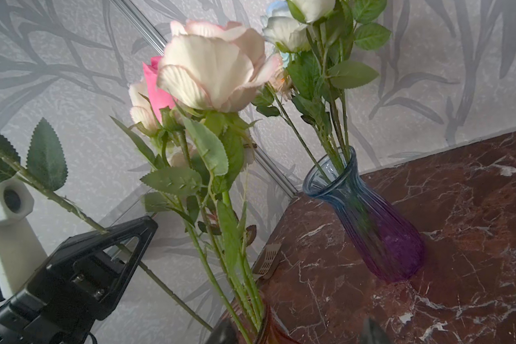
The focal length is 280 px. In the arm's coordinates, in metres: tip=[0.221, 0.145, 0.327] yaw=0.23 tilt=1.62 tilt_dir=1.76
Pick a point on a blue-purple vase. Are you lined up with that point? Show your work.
Blue-purple vase: pixel (370, 223)
Where the gripper would land if it went straight down: below the picture
Gap right in the picture ~ -0.004 m
Gap up in the picture ~ 0.305 m
Picture right, in the arm's axes = (cos(yaw), sin(yaw)) = (cos(0.23), sin(0.23)) = (0.974, 0.228)
Picture up, in the arm's axes = (-sin(yaw), cos(yaw)) = (-0.228, 0.974)
Move = gap right * picture right + gap up * picture up = -0.004 * (0.974, 0.228) + 0.305 * (-0.228, 0.974) = (-0.073, 0.296) m
Goal = tip + move = (0.221, 0.145) + (-0.073, 0.296) = (0.148, 0.441) m
Length of the move = sqrt((-0.073)**2 + 0.296**2) = 0.305 m
Lined up (within 0.02 m)? 0.305 >= 0.02, so no
